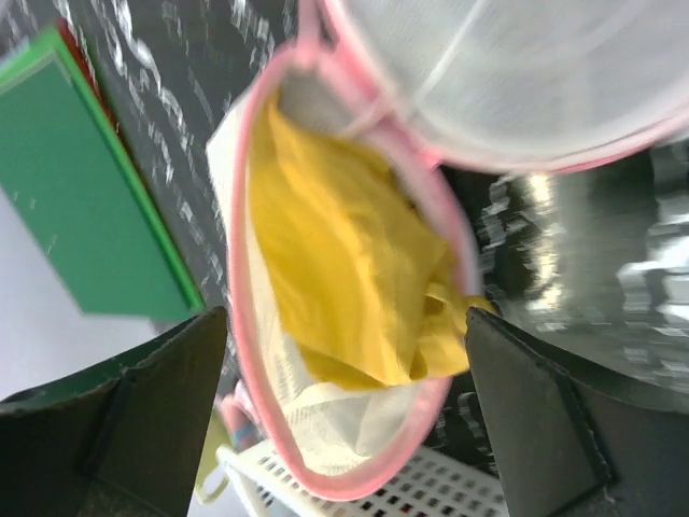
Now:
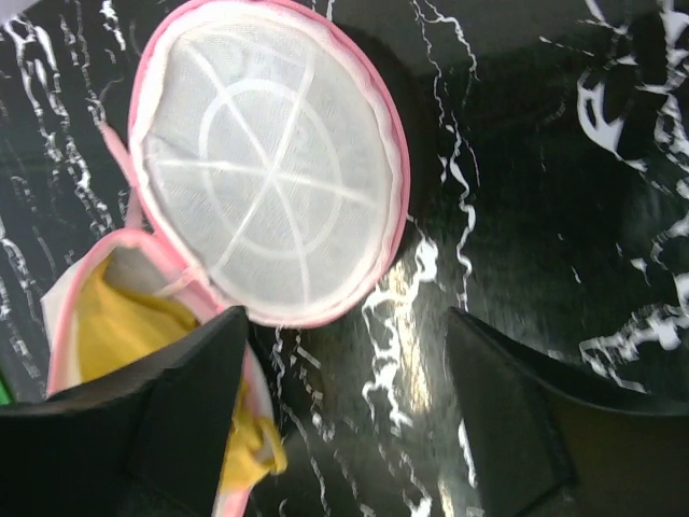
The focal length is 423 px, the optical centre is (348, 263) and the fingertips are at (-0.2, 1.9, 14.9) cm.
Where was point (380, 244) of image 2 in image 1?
out of view
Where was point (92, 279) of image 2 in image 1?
[261, 121]
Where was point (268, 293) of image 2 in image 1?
[503, 125]
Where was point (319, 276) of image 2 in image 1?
[594, 95]
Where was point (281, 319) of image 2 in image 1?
[524, 161]
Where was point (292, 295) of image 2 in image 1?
[544, 126]
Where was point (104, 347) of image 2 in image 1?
[278, 205]
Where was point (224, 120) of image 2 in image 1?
out of view
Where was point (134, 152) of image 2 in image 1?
out of view
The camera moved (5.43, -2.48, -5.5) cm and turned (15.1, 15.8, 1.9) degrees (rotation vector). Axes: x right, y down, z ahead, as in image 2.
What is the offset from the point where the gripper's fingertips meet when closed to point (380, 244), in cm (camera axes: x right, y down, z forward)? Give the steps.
Match in image 1: out of view, so can't triangulate
Depth by eye ≈ 18.2 cm
Right of the camera = (x - centre x) * depth / focal length = (380 - 348) * 18.2 / 423 = 1.4 cm
Down from the camera = (y - centre y) * depth / focal length = (244 - 263) * 18.2 / 423 = -0.8 cm
From the fingertips = (right, down, depth) - fingertips = (1.4, -0.8, 18.2) - (-0.2, 1.9, 14.9) = (1.6, -2.7, 3.3) cm
Between the fingers? no
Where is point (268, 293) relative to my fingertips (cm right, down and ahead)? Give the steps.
Match in image 1: (503, 125)
Lens distortion: small
With the camera's turn undone = (503, 125) rotated by (-15.1, -15.8, -1.9) degrees = (373, 243)
Shift in x = 373 - 268 = 105 px
Pixels from centre = 373 - 348 = 25 px
Depth = (focal length * move right - pixels from centre * move ahead) / shift = (423 * 5.43 - 25 * (-5.5)) / 105 = (2296.89 - (-137.5)) / 105 = 2434.39 / 105 = 23.2 cm
Right of the camera = (x - centre x) * depth / focal length = (268 - 348) * 23.2 / 423 = -4.4 cm
Down from the camera = (y - centre y) * depth / focal length = (293 - 263) * 23.2 / 423 = 1.6 cm
From the fingertips = (right, down, depth) - fingertips = (-4.4, 1.6, 23.2) - (-0.2, 1.9, 14.9) = (-4.2, -0.3, 8.3) cm
Between the fingers? no
